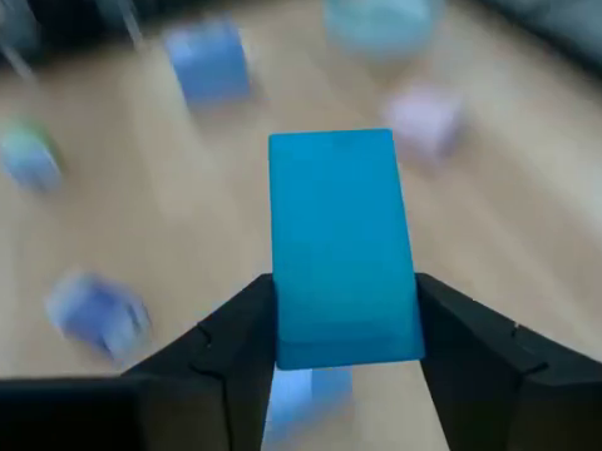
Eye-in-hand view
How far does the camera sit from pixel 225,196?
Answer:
about 28.7 cm
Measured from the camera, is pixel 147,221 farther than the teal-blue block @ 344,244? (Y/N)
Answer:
Y
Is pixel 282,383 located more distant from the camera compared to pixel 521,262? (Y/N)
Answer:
N
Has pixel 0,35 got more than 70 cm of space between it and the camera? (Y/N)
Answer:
N
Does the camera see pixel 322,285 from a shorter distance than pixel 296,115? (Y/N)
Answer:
Y
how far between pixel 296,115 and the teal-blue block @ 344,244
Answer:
about 25.3 cm
